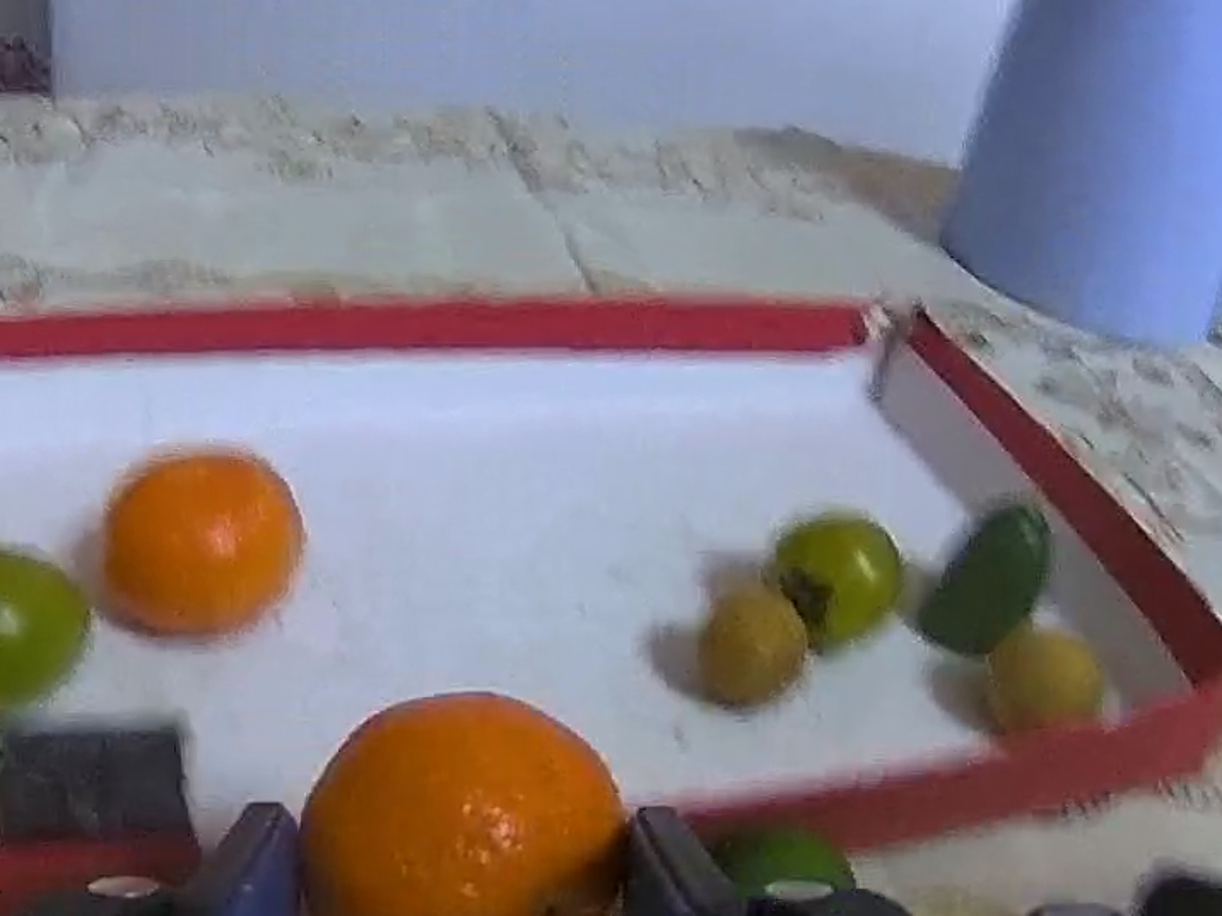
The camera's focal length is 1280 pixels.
Is the width of the orange at pixel [204, 530] over 2.6 centimeters?
(A) Yes
(B) No
(A) Yes

Does the orange at pixel [204, 530] appear to the left or to the right of the dark green oval fruit at pixel [992, 585] in the frame?
(A) left
(B) right
(A) left

